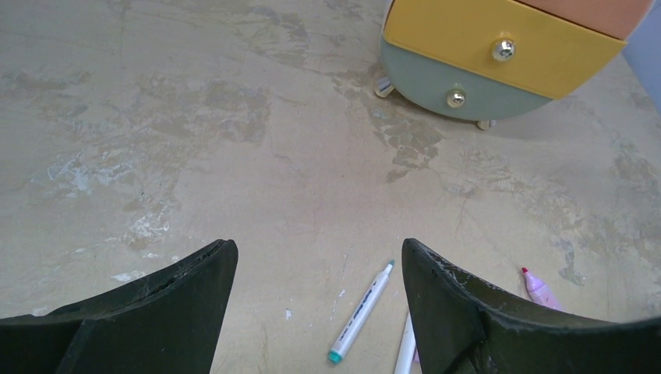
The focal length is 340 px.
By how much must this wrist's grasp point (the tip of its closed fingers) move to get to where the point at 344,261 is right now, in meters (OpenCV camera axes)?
(0.016, 0.047, 0.186)

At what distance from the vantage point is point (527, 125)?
1.637 ft

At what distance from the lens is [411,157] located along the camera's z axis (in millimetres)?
414

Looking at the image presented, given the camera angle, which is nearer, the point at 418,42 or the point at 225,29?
the point at 418,42

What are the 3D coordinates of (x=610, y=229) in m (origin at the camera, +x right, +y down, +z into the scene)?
(0.374, 0.053, 0.450)

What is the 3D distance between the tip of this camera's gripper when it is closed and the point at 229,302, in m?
0.182

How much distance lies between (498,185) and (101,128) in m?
0.457

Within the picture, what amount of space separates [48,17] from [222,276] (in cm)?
42.6

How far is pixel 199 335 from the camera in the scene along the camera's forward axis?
0.109 meters

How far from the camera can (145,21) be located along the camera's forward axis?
0.399 m

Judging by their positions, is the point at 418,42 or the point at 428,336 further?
the point at 418,42

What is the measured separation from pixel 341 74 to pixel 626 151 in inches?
18.87

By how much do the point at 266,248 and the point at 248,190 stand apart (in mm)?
63

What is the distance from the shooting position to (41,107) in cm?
32.2

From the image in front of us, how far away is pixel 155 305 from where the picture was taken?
0.082 metres

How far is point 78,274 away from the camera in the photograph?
27.0 cm

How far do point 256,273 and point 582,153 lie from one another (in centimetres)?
50.8

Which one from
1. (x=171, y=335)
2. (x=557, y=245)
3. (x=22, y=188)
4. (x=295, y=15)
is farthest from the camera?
(x=295, y=15)

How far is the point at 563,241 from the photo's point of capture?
1.372ft

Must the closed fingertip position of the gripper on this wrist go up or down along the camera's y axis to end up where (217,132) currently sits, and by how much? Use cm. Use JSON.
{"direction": "up", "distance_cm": 8.6}

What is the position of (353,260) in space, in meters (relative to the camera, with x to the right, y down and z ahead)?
(0.018, 0.070, 0.337)

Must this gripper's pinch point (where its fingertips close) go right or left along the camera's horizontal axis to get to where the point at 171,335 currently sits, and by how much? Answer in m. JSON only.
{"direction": "left", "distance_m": 0.037}

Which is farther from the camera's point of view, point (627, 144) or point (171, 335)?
point (627, 144)

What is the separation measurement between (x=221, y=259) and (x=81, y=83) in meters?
0.337

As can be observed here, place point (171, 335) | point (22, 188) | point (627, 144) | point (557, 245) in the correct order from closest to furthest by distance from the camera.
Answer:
point (171, 335) → point (22, 188) → point (557, 245) → point (627, 144)

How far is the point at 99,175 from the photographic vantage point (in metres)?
0.308

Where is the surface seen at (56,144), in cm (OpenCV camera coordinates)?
(-26.1, -4.3, 31.0)
